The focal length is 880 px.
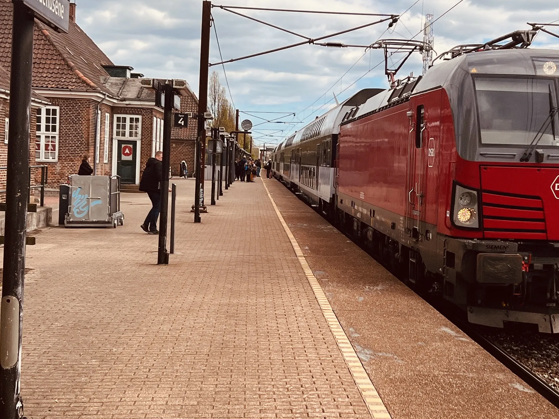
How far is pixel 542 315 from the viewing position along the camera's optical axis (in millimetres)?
9126

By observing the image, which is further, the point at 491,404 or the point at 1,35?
the point at 1,35

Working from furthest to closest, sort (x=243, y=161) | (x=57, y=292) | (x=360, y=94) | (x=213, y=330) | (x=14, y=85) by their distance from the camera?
(x=243, y=161) → (x=360, y=94) → (x=57, y=292) → (x=213, y=330) → (x=14, y=85)

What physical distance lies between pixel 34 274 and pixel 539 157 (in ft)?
23.5

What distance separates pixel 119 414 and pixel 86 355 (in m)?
1.78

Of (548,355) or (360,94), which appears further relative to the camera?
(360,94)

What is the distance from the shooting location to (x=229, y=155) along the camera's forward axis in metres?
51.5

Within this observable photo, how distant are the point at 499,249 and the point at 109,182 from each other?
43.9 feet

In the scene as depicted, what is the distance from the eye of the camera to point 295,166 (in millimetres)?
38804

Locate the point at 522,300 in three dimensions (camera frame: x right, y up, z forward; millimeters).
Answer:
(2573, -965, 9103)

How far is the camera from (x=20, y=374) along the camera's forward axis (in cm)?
617

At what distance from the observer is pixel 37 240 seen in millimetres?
17371

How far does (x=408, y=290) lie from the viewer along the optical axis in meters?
11.8

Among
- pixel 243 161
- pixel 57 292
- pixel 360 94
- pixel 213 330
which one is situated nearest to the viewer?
pixel 213 330

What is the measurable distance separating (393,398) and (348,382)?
49 cm

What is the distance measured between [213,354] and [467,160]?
3321 millimetres

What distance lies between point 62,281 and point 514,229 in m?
6.13

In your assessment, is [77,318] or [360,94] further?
[360,94]

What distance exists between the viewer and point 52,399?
20.5 ft

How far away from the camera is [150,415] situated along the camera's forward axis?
19.3ft

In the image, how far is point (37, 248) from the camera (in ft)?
51.9

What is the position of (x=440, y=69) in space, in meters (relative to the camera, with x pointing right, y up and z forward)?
(1.99, 1.72, 10.60)

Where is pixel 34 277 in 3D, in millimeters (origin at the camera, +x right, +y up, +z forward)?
(-3274, -910, 12182)
